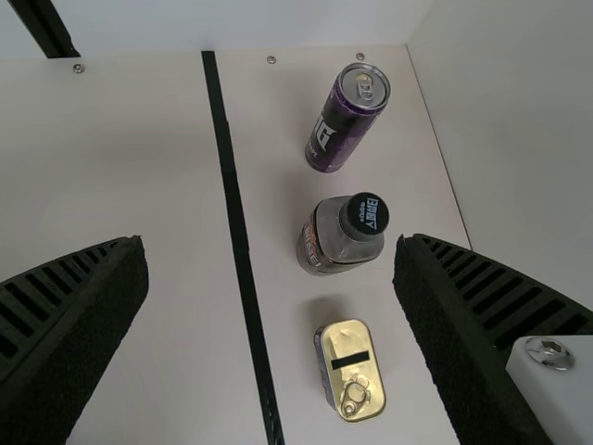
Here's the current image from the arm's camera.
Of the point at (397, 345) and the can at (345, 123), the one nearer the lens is the can at (345, 123).
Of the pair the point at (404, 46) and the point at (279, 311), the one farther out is the point at (404, 46).
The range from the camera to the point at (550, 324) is 6.9 cm.
